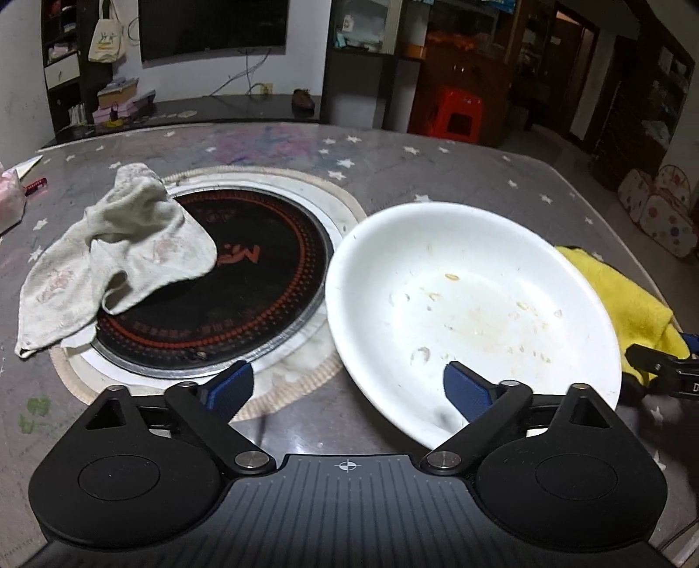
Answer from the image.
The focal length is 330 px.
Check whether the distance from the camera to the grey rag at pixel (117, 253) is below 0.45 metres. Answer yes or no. yes
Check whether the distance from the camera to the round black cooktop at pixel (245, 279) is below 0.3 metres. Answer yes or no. yes
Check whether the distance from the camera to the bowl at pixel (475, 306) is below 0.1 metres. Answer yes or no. no
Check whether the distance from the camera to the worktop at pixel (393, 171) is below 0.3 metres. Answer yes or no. no
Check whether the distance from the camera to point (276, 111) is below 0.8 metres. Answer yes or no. no
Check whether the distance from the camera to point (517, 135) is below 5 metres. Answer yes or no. yes
